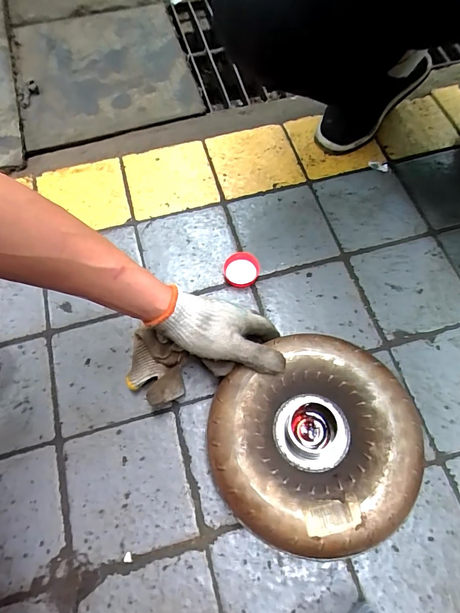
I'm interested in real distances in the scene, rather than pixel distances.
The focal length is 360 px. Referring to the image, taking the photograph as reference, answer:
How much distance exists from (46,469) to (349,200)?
0.601 m

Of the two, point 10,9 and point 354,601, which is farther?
point 10,9

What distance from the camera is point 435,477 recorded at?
450 millimetres

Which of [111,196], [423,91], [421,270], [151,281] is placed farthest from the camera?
[423,91]

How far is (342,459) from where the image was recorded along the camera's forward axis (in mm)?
391

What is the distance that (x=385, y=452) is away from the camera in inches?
14.38

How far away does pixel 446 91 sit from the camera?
725 millimetres

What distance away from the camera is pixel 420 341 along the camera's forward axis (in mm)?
518

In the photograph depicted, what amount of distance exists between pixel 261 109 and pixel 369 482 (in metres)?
0.715

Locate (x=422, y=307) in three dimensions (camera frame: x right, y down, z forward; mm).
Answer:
(284, 1, 538)

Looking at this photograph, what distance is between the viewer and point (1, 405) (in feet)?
1.615

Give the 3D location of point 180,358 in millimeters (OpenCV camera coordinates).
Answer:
(-65, 68, 477)

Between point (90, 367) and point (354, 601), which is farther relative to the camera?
point (90, 367)

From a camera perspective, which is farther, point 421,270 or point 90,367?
point 421,270

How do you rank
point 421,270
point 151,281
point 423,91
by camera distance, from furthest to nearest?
point 423,91 > point 421,270 > point 151,281

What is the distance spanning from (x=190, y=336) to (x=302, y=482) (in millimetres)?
192

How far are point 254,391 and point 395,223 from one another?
37.9 cm

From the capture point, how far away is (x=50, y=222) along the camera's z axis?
0.320 m

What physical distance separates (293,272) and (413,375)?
0.728 feet

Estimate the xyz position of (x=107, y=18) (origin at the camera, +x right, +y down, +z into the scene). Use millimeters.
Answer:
(-291, -684, 865)

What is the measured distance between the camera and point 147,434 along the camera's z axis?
474mm

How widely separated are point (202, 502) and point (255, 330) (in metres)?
0.219

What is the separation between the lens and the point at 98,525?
1.428ft
